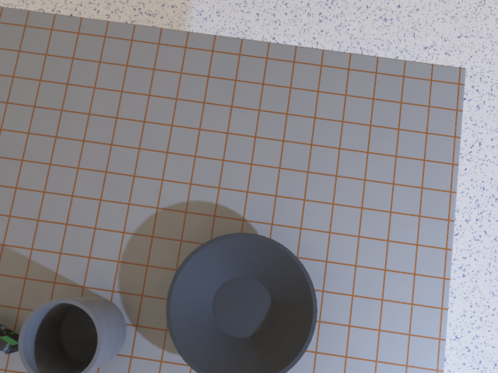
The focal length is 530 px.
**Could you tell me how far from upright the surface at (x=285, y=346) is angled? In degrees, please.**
50 degrees

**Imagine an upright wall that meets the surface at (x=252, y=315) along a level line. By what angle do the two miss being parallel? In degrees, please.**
90 degrees

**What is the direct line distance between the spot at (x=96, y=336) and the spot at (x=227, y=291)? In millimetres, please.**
151 millimetres

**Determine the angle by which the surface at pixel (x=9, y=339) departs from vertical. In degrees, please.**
1 degree

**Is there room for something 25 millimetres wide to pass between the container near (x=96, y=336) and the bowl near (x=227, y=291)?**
Yes

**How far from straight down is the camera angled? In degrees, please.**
10 degrees

